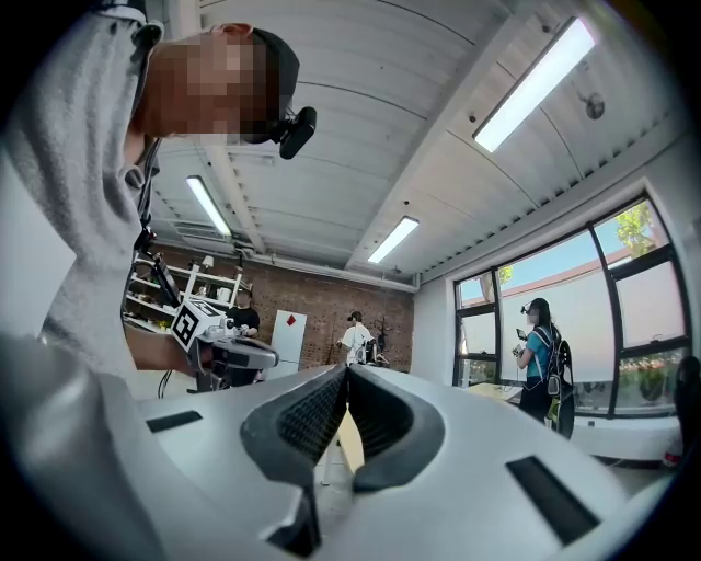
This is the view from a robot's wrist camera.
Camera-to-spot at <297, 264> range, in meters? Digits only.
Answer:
3.20
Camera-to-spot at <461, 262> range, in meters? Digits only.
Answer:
2.69
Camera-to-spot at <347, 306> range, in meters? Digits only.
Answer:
3.70
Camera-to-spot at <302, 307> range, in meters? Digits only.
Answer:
3.46
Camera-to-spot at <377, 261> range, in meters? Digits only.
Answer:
2.76
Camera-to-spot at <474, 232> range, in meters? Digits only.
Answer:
2.14
